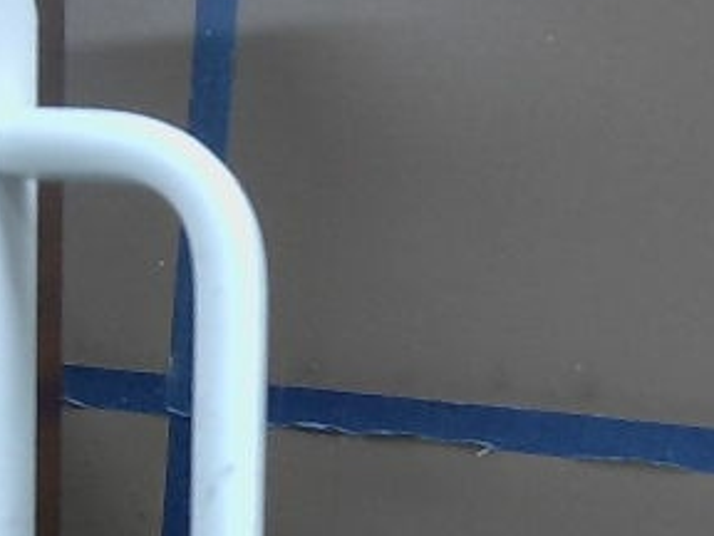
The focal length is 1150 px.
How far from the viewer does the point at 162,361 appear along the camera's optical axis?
10.58 inches

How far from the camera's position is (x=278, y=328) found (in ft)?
0.866

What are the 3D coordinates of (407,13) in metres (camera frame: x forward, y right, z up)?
(0.261, 0.011, 0.056)

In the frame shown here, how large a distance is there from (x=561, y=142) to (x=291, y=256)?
0.065 meters

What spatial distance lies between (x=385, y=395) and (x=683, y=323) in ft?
0.219

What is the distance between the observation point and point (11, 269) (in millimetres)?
136

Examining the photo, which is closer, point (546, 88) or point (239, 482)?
point (239, 482)

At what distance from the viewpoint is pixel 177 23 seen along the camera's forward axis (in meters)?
0.270

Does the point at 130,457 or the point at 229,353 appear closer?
the point at 229,353

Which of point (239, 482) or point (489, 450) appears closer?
point (239, 482)

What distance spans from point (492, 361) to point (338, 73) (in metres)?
0.074

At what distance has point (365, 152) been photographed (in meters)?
0.262

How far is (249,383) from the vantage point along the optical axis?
0.130 metres

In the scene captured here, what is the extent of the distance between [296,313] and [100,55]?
7.7cm

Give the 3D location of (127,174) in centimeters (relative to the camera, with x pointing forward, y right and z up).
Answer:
(13.2, -2.6, 1.1)

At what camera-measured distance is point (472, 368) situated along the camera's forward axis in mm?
256

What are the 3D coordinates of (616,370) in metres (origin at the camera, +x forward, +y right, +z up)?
(0.251, 0.056, -0.023)

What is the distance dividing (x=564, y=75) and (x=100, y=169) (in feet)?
0.478

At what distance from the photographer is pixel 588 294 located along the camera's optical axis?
0.828 feet

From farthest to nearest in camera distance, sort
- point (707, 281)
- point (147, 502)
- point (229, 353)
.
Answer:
1. point (147, 502)
2. point (707, 281)
3. point (229, 353)

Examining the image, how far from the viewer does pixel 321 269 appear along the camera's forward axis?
10.34 inches

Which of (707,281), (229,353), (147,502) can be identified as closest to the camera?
(229,353)

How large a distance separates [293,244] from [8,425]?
136 mm
